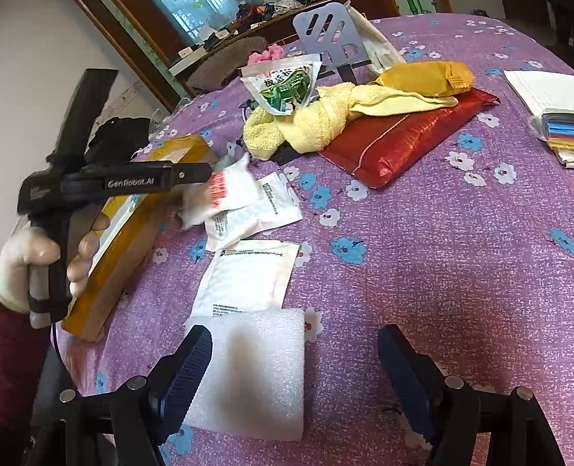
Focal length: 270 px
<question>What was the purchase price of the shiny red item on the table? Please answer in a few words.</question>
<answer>The photo does not show this.</answer>
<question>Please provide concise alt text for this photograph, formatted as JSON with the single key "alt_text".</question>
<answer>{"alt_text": "White, red and yellow items on a floral purple tablecloth, with a gloved hand holding a black device at the left"}</answer>
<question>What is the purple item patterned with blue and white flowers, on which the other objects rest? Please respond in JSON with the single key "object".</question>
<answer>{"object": "tablecloth"}</answer>
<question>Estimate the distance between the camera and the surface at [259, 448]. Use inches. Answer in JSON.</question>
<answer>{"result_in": 4.0}</answer>
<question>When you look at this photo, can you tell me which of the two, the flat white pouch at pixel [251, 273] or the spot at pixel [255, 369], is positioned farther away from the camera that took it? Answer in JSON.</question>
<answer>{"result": "flat white pouch"}</answer>
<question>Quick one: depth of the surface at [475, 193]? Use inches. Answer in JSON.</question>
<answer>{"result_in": 5.5}</answer>
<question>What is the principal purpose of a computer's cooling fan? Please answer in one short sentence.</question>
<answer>It moves air to carry heat away from the computer's components.</answer>
